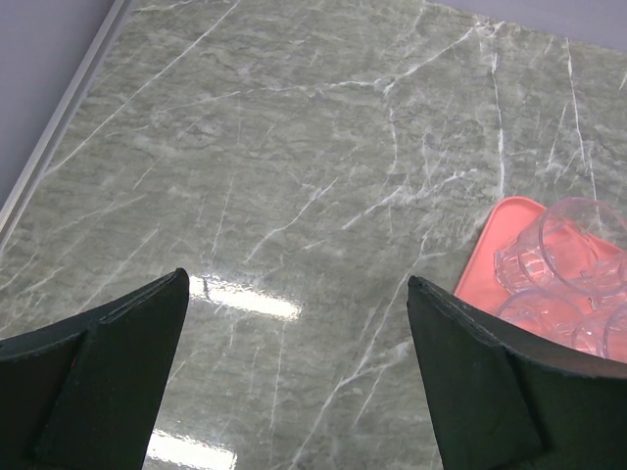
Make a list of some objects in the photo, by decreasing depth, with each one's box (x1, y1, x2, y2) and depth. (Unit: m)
1. clear plastic cup: [495, 198, 627, 299]; 0.394 m
2. clear plastic cup: [593, 252, 627, 309]; 0.390 m
3. clear plastic cup: [603, 306, 627, 363]; 0.378 m
4. clear plastic cup: [496, 289, 585, 347]; 0.375 m
5. clear plastic cup: [571, 310, 613, 358]; 0.374 m

